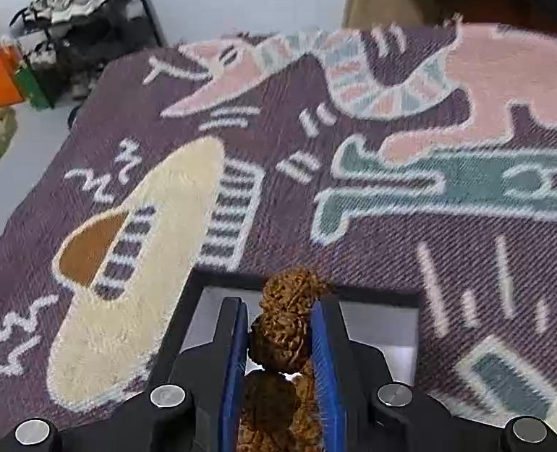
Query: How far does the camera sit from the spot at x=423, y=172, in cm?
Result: ~28.8cm.
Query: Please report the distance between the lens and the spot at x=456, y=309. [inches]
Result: ~8.8in.
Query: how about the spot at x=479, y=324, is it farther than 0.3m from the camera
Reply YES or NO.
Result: NO.
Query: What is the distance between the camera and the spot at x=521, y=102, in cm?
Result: ~31.4cm.
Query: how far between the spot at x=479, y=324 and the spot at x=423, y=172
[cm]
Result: ~11.5cm.
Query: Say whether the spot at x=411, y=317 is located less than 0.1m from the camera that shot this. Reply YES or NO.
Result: NO.
